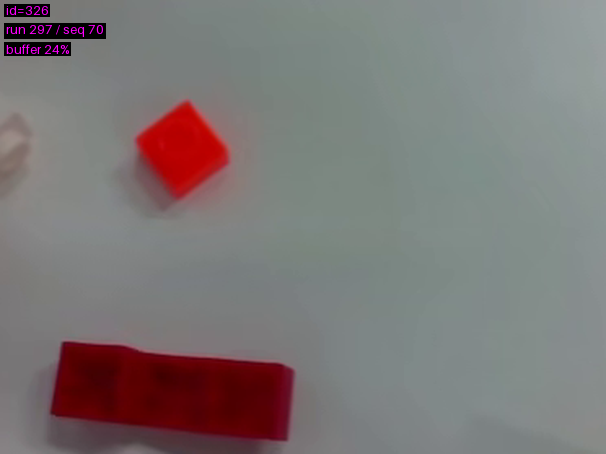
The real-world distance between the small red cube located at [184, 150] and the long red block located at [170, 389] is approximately 5 cm.
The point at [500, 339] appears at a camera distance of 22 cm.
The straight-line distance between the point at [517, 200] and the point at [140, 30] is 10 cm.
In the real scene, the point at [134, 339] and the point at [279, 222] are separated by 4 cm, point to point.
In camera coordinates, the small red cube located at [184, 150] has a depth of 22 cm.
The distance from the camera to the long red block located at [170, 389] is 21 cm.
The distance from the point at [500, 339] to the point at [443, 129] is 5 cm.
